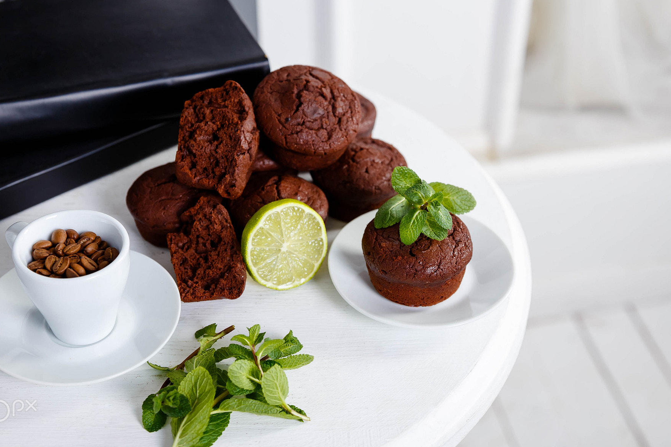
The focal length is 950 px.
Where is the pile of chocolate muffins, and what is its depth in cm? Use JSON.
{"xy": [260, 170], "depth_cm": 62.2}
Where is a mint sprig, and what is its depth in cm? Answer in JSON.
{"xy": [223, 388], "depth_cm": 52.7}
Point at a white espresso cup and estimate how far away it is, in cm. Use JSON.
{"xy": [79, 294], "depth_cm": 51.2}
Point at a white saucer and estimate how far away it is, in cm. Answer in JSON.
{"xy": [68, 362], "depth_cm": 53.0}
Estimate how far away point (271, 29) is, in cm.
92.8
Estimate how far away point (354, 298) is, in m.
0.57
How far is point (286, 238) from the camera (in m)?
0.58
